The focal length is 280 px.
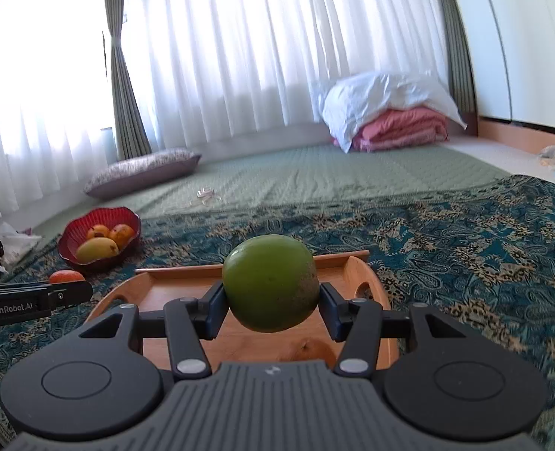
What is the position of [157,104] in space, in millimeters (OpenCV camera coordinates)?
(-806, -813, 1630)

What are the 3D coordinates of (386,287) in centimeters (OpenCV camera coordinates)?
(14.0, 8.1, 33.5)

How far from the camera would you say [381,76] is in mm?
1230

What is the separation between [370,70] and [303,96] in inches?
18.01

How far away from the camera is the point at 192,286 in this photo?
0.40 metres

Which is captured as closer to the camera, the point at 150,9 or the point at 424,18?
the point at 424,18

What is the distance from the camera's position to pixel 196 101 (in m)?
1.63

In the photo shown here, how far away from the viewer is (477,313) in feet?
0.81

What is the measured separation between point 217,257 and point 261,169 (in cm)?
81.5

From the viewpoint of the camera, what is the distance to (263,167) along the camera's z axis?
1267mm

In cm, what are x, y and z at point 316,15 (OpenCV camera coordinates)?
(23.7, -125.7, 131.9)

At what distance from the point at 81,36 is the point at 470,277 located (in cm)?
231.7

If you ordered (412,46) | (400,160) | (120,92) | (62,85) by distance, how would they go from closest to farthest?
(400,160)
(62,85)
(412,46)
(120,92)

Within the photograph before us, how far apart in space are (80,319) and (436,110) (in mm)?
1553

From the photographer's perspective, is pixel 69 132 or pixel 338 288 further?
pixel 69 132

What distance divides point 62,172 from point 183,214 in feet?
3.37

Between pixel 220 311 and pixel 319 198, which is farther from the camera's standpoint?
pixel 319 198

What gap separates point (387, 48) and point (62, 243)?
183.6 centimetres

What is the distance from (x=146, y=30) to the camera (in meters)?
1.40

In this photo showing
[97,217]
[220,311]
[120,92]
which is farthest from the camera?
[120,92]

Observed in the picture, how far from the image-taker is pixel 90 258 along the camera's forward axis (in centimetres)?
48.9

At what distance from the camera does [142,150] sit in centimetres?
166.0

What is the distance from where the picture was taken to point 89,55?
1351mm
